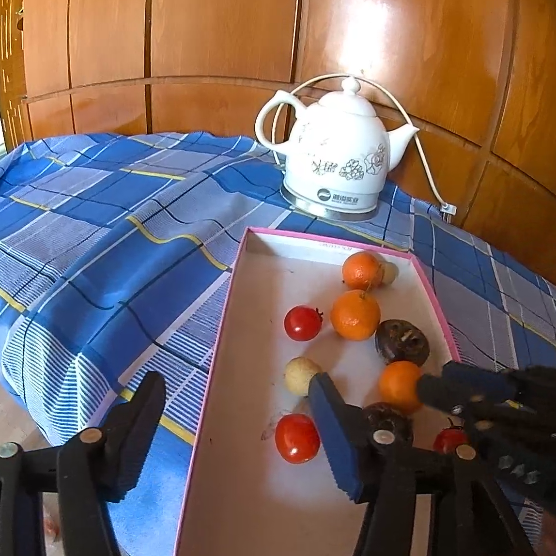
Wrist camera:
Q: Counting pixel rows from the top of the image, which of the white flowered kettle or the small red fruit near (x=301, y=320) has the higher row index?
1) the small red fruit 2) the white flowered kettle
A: 1
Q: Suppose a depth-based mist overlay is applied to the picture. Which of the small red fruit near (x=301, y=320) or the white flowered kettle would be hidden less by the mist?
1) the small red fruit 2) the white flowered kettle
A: 1
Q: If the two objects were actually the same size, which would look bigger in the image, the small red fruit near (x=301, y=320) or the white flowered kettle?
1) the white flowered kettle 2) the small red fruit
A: 2
